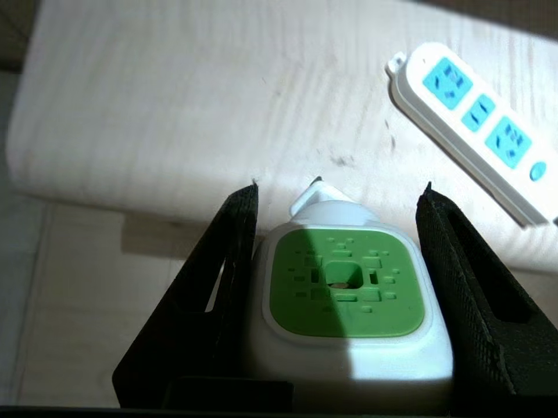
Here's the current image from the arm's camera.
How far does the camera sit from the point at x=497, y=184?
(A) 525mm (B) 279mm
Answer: (B) 279mm
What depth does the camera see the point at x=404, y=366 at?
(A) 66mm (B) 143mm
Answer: (A) 66mm
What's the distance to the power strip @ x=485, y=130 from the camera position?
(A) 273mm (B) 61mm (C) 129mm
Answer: (A) 273mm
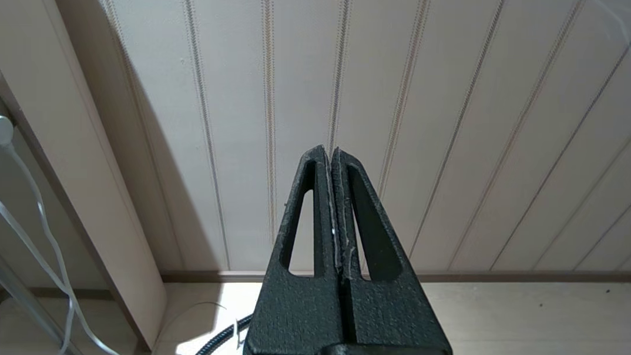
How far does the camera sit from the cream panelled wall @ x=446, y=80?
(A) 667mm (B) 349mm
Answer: (A) 667mm
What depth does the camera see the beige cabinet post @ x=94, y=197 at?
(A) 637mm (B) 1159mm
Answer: (A) 637mm
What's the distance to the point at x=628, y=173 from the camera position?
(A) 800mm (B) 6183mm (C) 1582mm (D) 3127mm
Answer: (A) 800mm
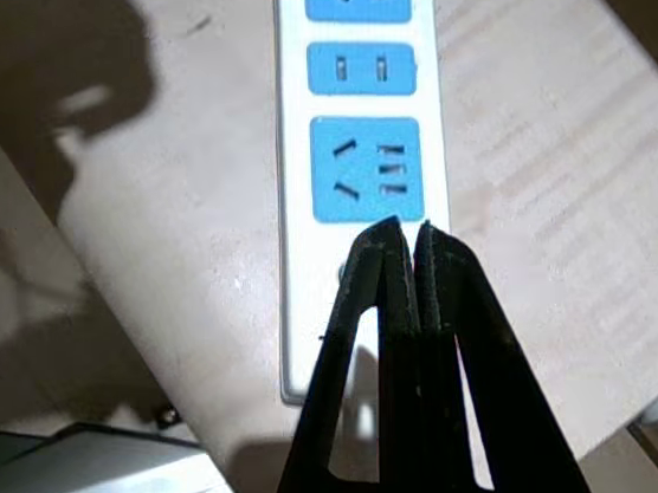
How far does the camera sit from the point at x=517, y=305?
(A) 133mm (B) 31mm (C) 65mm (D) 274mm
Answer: (D) 274mm
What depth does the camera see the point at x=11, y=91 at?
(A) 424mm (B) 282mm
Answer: (B) 282mm
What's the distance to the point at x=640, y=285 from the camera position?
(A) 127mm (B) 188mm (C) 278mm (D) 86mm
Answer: (C) 278mm
